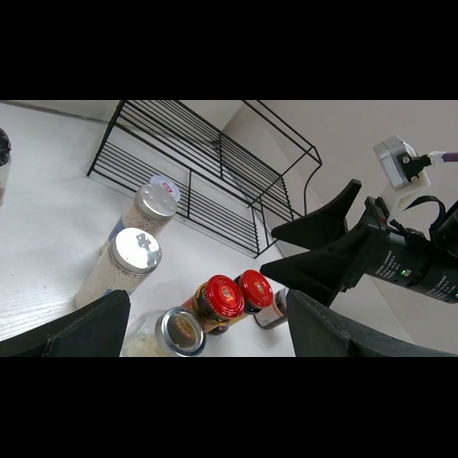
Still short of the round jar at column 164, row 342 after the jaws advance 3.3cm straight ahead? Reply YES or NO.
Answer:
YES
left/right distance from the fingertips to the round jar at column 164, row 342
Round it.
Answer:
6cm to the left, more or less.
